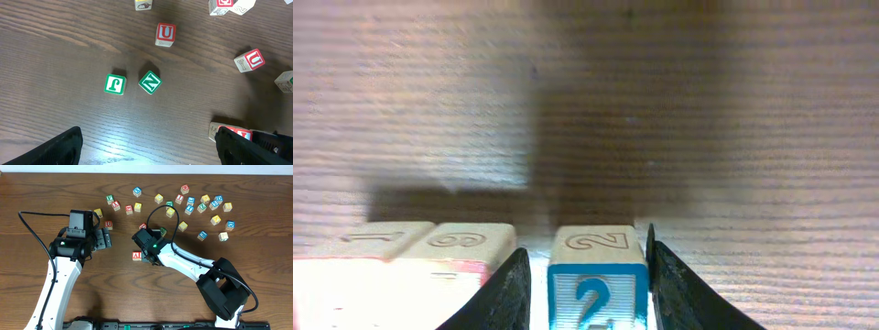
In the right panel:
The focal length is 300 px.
For alignment with the pale cube at column 372, row 247, what lateral step should the arm take? Roughly is fine. Reply in plain English.
Answer:
The lateral shift required before the jaws line up with the pale cube at column 372, row 247 is 7 cm left.
Let me know the depth of the pale cube at column 372, row 247. Roughly is fine. Reply in plain English.
Answer:
The pale cube at column 372, row 247 appears at a camera distance of 9 cm.
